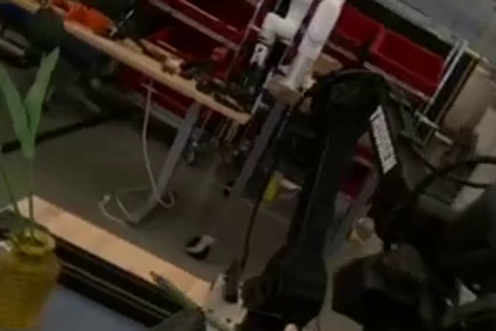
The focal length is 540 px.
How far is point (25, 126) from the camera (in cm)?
55.4
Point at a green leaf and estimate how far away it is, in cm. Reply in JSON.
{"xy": [20, 121], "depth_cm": 55.0}
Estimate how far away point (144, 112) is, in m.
3.961
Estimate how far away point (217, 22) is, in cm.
360.9
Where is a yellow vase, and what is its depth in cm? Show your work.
Position in the image: (24, 268)
Endpoints: (13, 329), (28, 231)
Apparent span = √((28 - 13)² + (329 - 231)²) = 99 px
True span ≈ 10.7 cm
Distance = focal length · true span / apparent span = 540 · 10.7 / 99 = 58.4 cm
